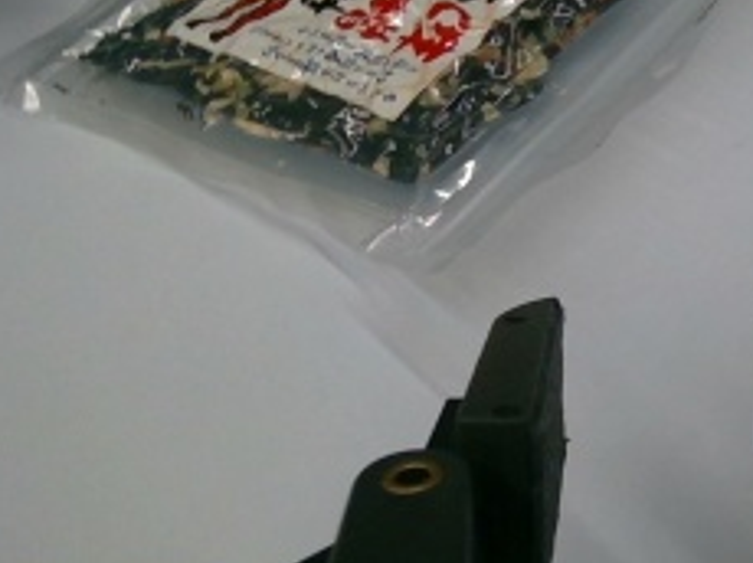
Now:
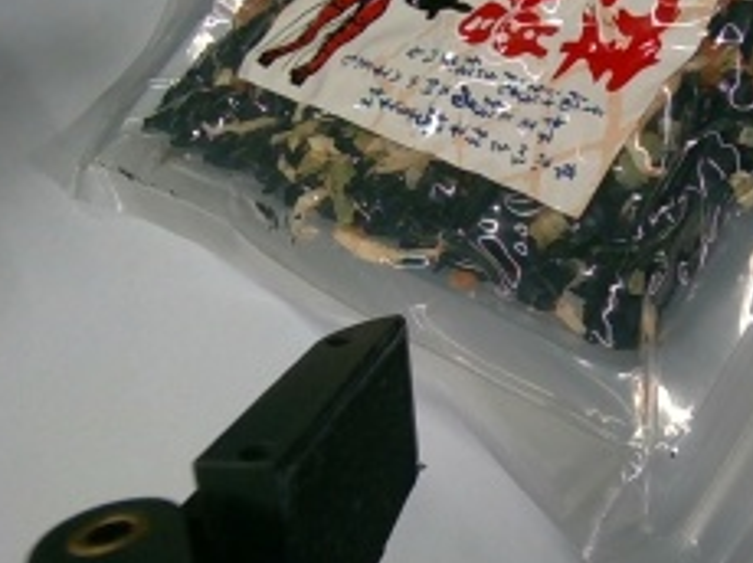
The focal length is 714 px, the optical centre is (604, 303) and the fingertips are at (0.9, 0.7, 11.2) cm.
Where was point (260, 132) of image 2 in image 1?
[180, 67]
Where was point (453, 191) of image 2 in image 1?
[318, 104]
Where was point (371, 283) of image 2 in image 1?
[252, 153]
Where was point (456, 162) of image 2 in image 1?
[323, 89]
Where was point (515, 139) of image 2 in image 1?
[362, 80]
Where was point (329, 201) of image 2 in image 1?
[232, 105]
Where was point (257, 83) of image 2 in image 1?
[182, 38]
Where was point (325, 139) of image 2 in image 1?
[233, 72]
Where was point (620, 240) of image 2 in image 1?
[415, 132]
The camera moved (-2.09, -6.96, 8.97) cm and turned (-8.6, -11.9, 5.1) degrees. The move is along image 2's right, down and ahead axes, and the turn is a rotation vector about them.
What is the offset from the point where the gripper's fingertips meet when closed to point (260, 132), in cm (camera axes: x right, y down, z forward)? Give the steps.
Match in image 1: (180, 67)
Lens distortion: small
With the camera's turn undone = (180, 67) rotated by (8.6, 11.9, -5.1) degrees = (321, 3)
Parallax in y = 3 - 132 = -129 px
Pixels from centre = 3 - 303 = -300 px
Depth = (focal length * move down - pixels from centre * move ahead) / parallax = (714 * (-6.96) - (-300) * 8.97) / (-129) = (-4969.44 - (-2691)) / (-129) = -2278.44 / (-129) = 17.7 cm
Right of the camera = (x - centre x) * depth / focal length = (260 - 604) * 17.7 / 714 = -8.5 cm
Down from the camera = (y - centre y) * depth / focal length = (132 - 303) * 17.7 / 714 = -4.2 cm
From the fingertips = (right, down, depth) - fingertips = (-8.5, -4.2, 17.7) - (0.9, 0.7, 11.2) = (-9.4, -4.9, 6.5) cm
Would closing now pinch that exact spot? no
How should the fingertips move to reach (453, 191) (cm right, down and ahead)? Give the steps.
Match in image 1: (318, 104)
Lens distortion: small
With the camera's turn undone = (318, 104) rotated by (8.6, 11.9, -5.1) degrees = (449, 19)
Parallax in y = 19 - 191 = -172 px
Pixels from centre = 19 - 303 = -284 px
Depth = (focal length * move down - pixels from centre * move ahead) / parallax = (714 * (-6.96) - (-284) * 8.97) / (-172) = (-4969.44 - (-2547.48)) / (-172) = -2421.96 / (-172) = 14.1 cm
Right of the camera = (x - centre x) * depth / focal length = (453 - 604) * 14.1 / 714 = -3.0 cm
Down from the camera = (y - centre y) * depth / focal length = (191 - 303) * 14.1 / 714 = -2.2 cm
From the fingertips = (right, down, depth) - fingertips = (-3.0, -2.2, 14.1) - (0.9, 0.7, 11.2) = (-3.9, -2.9, 2.9) cm
Would closing now pinch that exact spot? no
